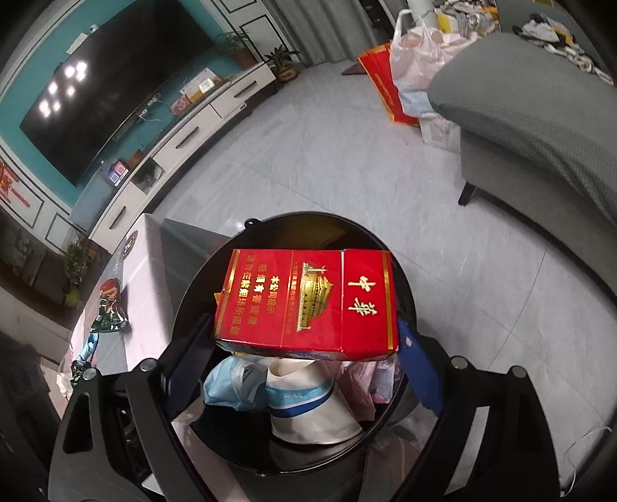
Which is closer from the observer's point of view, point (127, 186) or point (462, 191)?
point (462, 191)

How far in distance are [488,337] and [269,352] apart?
54.3 cm

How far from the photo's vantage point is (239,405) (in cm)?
18.5

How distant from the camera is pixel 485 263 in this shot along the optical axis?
476 mm

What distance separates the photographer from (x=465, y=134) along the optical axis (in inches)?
14.83

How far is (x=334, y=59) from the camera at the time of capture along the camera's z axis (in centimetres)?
172.1

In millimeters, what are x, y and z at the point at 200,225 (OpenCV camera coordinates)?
(-550, -132, 1150)

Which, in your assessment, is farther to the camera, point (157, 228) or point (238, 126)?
point (238, 126)

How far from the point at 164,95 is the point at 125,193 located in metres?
0.880

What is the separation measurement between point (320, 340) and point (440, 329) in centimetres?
49.7

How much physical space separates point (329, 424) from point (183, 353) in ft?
0.522

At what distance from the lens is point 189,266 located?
1.542ft

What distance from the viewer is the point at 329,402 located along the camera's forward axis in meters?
0.170

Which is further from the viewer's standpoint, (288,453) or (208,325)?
(288,453)

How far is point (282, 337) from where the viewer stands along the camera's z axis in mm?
102

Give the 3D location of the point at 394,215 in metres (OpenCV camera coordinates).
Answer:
(0.267, -0.106, 0.673)

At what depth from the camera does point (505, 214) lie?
0.493 meters

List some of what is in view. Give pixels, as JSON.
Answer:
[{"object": "television screen", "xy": [116, 97]}]
